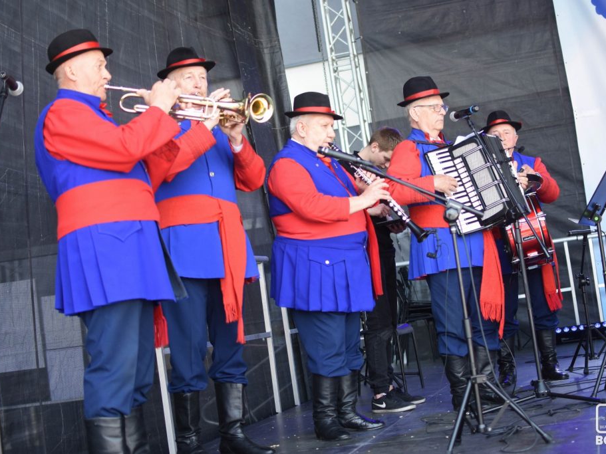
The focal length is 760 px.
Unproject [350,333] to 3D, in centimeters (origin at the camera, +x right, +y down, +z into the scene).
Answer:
(24, 54, 387)

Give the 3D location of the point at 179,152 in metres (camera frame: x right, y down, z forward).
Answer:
(-0.47, -0.28, 2.90)

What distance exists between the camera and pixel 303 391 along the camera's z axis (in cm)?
538

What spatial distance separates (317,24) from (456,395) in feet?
15.8

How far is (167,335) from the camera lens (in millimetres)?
3069

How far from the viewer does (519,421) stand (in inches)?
134

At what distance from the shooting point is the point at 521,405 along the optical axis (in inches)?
152

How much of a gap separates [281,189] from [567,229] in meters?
4.38

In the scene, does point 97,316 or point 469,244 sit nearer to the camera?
point 97,316

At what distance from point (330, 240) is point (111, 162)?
146 cm

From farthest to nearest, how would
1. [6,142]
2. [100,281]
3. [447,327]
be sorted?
[447,327]
[6,142]
[100,281]

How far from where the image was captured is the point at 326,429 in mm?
3660

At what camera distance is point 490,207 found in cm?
361

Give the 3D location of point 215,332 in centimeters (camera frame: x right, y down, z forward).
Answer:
(-38, 46, 333)

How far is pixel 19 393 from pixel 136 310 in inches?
28.6

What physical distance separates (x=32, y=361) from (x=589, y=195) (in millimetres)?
5561

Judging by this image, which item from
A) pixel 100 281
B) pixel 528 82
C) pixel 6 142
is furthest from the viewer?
pixel 528 82

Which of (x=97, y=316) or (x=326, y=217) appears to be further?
(x=326, y=217)

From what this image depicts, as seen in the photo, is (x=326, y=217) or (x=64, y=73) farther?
(x=326, y=217)

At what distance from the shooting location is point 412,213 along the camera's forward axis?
386 cm

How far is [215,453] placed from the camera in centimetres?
359

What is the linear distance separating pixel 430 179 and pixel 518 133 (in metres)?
3.93

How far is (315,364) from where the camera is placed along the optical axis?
373cm
